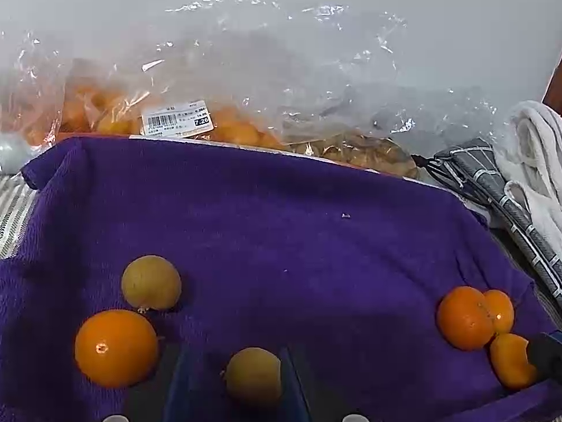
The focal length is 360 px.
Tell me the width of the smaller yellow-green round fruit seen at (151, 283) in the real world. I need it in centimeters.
approx. 2.7 centimeters

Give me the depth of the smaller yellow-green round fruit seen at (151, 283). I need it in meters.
approx. 0.154 meters

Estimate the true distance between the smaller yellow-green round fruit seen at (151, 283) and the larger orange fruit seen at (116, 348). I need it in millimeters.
approx. 39 millimeters

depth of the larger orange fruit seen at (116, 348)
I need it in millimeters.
approx. 122 millimeters

